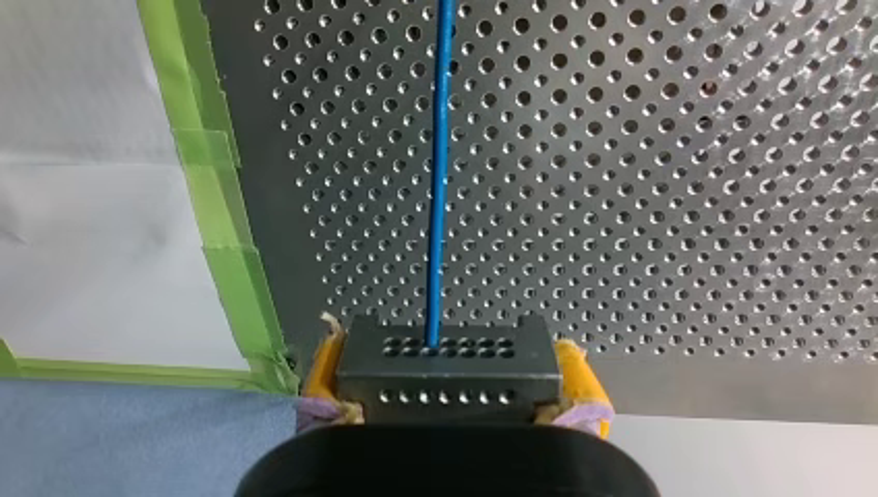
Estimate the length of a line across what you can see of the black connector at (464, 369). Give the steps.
Actual size: about 4.1 cm
Opposite edges: (336, 369), (558, 369)
Size in pixels = 558 - 336 = 222 px
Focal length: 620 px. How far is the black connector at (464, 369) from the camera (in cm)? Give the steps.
Depth = focal length * actual size / size in pixels = 620 * 4.1 / 222 = 11.5 cm
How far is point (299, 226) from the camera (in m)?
0.440
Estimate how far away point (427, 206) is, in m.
0.412
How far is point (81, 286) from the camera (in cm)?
51.9
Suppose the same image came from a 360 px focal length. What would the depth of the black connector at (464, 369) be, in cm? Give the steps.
Depth = focal length * actual size / size in pixels = 360 * 4.1 / 222 = 6.6 cm
